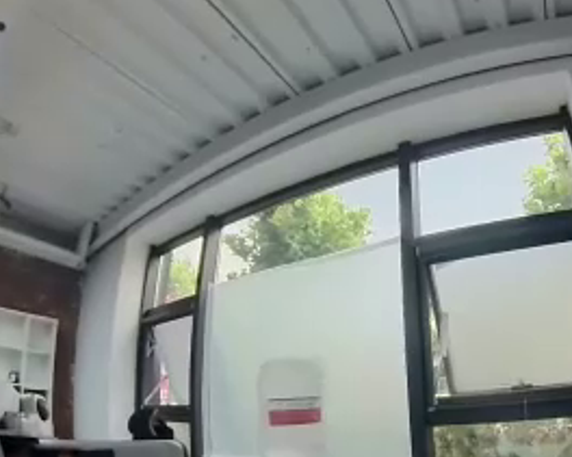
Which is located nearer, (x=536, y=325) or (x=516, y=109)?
(x=536, y=325)

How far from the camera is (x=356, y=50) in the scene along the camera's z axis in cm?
186.6

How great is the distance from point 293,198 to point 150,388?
2050 mm

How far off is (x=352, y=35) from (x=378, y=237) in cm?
112.4

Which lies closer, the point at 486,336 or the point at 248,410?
the point at 486,336

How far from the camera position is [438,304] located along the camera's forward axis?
1.548m

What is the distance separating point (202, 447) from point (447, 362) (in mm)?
1836

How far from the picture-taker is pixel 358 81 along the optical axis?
1.886m

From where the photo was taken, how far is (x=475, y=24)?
1.524 m

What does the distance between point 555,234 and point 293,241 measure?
1615 mm

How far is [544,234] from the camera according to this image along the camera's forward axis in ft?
3.989

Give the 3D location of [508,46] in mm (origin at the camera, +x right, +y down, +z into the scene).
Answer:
(959, -985, 1367)

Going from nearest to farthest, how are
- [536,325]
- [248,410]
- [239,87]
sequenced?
[536,325] → [248,410] → [239,87]

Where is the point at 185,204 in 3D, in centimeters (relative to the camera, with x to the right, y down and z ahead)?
(-78.6, -19.7, 283.5)

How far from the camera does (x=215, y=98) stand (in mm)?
2333

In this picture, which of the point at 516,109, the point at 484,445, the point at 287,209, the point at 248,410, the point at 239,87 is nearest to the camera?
the point at 484,445

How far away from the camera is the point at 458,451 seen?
1.103 m

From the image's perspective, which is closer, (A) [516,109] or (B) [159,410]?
(A) [516,109]

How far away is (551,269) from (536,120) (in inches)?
35.19

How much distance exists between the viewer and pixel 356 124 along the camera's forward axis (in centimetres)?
190.9

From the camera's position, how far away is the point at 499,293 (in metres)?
1.347

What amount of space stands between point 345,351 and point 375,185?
103.6 centimetres

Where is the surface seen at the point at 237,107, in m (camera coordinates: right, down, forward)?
(-0.346, -0.797, 2.383)
